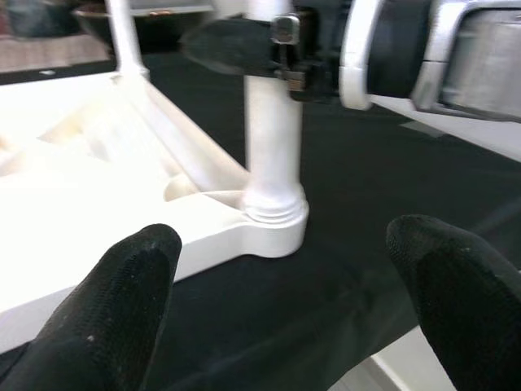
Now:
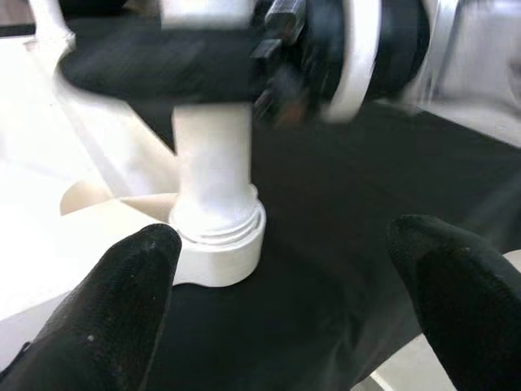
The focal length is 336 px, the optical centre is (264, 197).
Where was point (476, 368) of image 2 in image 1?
on the gripper
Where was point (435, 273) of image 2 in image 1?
on the gripper
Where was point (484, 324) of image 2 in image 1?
on the gripper
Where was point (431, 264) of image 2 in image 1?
on the gripper
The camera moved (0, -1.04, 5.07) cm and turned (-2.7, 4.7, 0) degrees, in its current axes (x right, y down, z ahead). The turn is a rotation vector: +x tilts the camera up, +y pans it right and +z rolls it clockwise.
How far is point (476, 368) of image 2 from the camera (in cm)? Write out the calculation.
In image 1: it moves with the camera, so can't triangulate
Depth ≈ 6.7 cm
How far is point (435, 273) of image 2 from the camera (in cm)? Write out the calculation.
In image 1: it moves with the camera, so can't triangulate
Depth ≈ 7.7 cm
